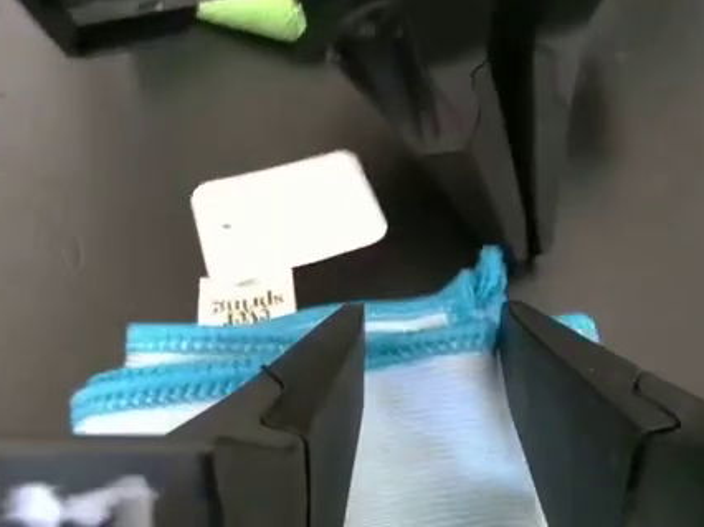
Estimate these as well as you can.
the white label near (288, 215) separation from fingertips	6.6 cm
